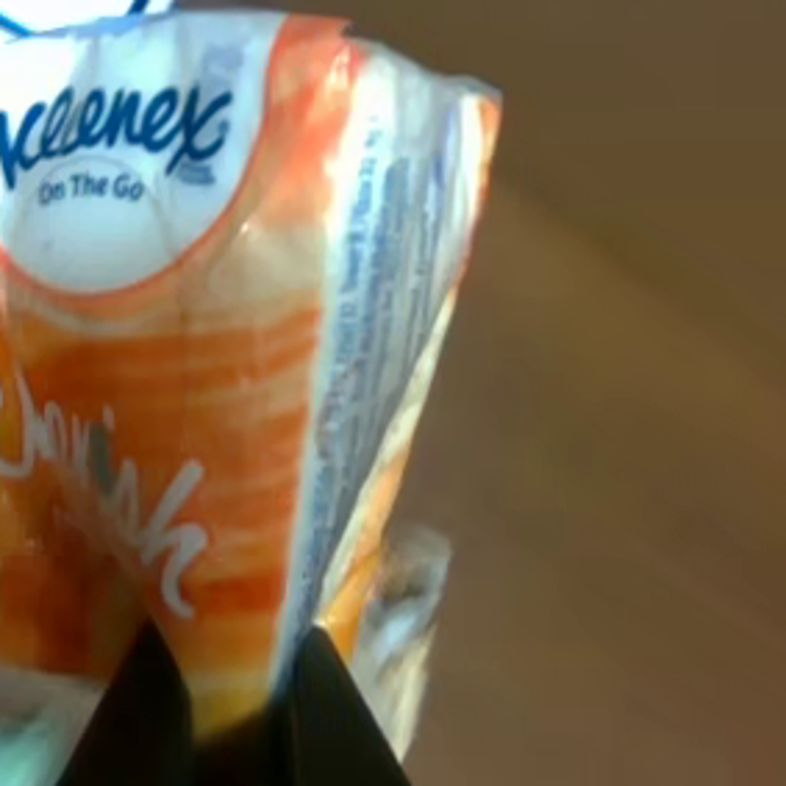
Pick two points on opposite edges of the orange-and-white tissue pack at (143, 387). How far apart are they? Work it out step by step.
Physical span ≈ 6.9 cm
Edge pixels: (64, 671), (248, 13)
Span in the image = √((248 − 64)² + (671 − 13)²) = 683 px
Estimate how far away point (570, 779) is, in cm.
41.2
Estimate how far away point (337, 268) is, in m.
0.077
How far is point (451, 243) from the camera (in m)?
0.092
